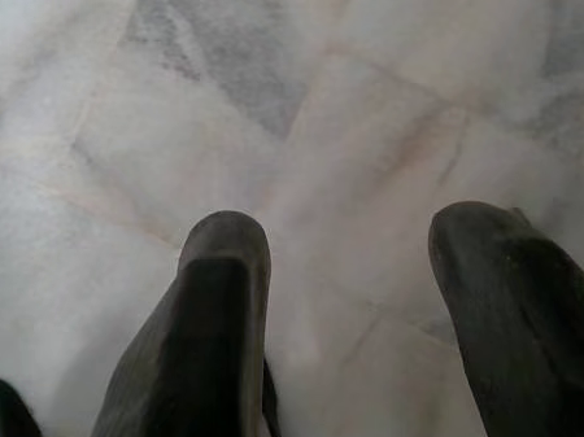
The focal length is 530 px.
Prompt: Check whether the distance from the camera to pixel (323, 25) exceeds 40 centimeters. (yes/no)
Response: Yes.

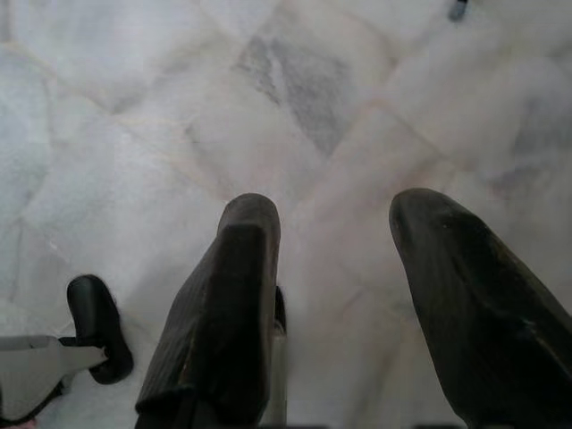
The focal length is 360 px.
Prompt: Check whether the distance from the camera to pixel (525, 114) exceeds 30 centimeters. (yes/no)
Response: Yes.

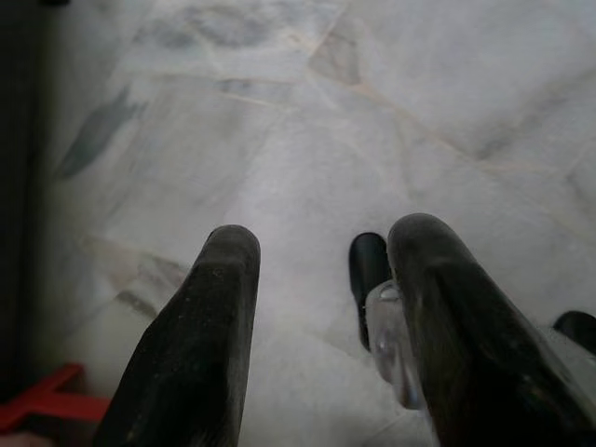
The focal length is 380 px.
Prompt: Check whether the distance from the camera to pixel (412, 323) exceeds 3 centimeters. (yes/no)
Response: Yes.

